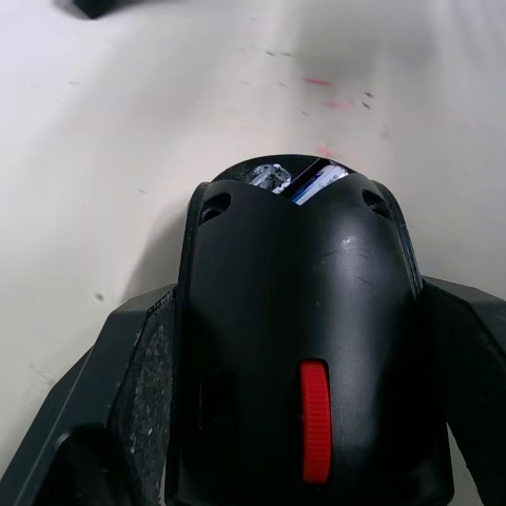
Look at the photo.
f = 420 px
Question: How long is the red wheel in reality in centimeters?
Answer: Roughly 2.0 centimetres.

